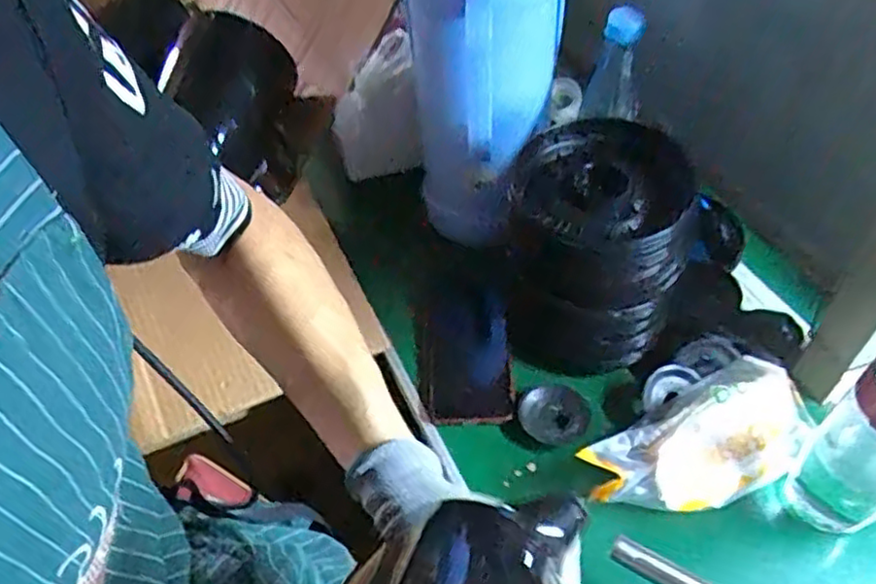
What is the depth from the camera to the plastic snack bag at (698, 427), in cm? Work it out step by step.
Edge pixels: (589, 498), (793, 384)
True span across the view: about 18.9 cm
Span in pixels = sqrt((793 - 589)^2 + (498 - 384)^2) = 234 px
Focal length: about 680 px
Distance = focal length * true span / span in pixels = 680 * 18.9 / 234 = 54.9 cm
